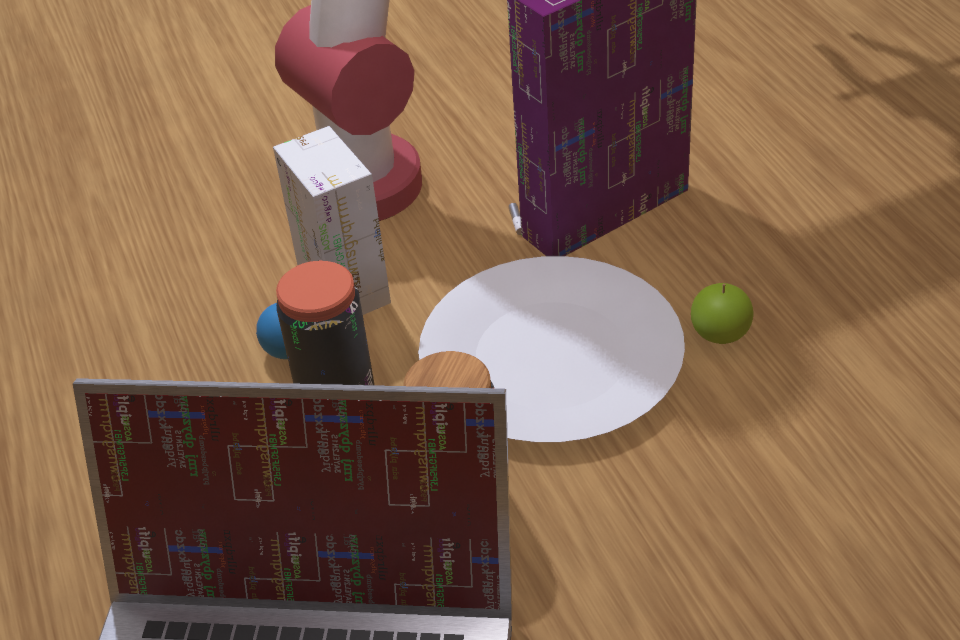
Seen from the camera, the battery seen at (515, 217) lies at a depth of 4.9 ft.
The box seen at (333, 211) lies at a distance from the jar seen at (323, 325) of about 0.5 ft.
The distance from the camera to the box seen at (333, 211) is 4.3 ft.
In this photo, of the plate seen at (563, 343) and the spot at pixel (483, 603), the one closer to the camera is the spot at pixel (483, 603).
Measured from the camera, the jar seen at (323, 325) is 4.0 ft away.
